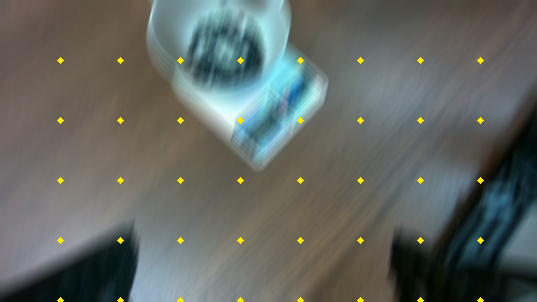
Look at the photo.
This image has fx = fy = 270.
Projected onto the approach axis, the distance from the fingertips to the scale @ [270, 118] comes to 11.6 in.
